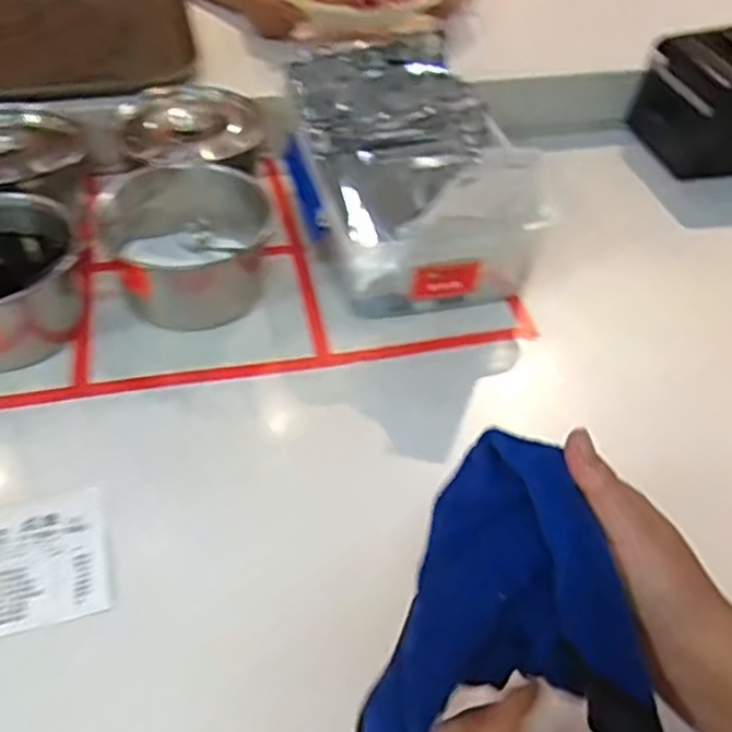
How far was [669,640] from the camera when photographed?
0.332 metres

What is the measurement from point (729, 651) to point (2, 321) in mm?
542

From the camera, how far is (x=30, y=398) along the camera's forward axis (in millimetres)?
607

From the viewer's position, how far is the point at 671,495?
688 mm

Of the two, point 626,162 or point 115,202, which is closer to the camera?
point 115,202

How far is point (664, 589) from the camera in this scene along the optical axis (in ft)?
1.093

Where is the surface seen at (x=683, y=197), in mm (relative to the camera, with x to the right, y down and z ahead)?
(381, -203, 890)

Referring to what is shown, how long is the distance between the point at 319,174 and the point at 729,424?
443mm

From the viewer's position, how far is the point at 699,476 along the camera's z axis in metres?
0.683

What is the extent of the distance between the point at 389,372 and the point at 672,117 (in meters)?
0.521

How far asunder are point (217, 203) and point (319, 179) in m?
0.096

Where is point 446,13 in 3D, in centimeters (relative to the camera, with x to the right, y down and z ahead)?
(9.8, -43.2, 90.9)

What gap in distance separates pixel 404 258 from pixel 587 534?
351 millimetres

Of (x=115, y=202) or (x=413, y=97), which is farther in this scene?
(x=413, y=97)

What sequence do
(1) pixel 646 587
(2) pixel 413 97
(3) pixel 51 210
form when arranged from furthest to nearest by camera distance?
(2) pixel 413 97
(3) pixel 51 210
(1) pixel 646 587

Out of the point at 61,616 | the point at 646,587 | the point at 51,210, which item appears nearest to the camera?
the point at 646,587

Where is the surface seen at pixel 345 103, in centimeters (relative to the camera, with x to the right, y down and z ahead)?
(-2.0, -26.4, 74.5)

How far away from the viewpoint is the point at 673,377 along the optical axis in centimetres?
72.6

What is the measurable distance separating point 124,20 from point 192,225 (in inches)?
15.31

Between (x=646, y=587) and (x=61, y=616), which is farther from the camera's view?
(x=61, y=616)

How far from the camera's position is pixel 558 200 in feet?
2.596

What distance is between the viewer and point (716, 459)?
0.681m

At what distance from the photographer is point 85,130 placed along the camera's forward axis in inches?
28.49
